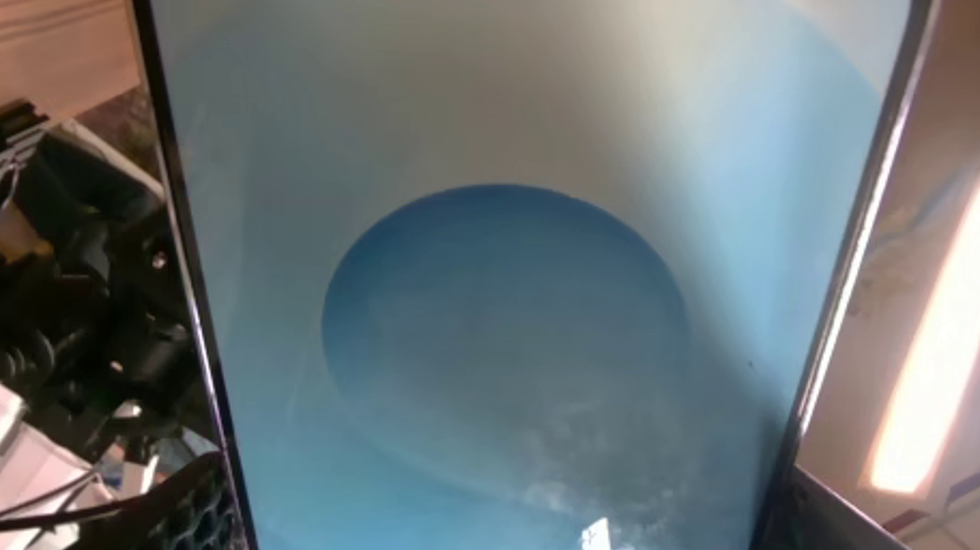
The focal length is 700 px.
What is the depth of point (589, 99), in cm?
6.5
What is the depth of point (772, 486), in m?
0.085
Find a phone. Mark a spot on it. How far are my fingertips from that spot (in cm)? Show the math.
Where the fingertips would meet: pixel (494, 490), depth ≈ 9.5 cm
Phone: pixel (531, 102), depth ≈ 6.5 cm
Forward = object depth - fingertip depth = 6.5 - 9.5 = -3.0 cm
Right of the fingertips ≈ 0.4 cm
Down from the fingertips ≈ -4.7 cm
Distance = sqrt(forward^2 + right^2 + down^2) = sqrt((-3.0)^2 + 0.4^2 + (-4.7)^2) = 5.6 cm
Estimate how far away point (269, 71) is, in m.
0.065
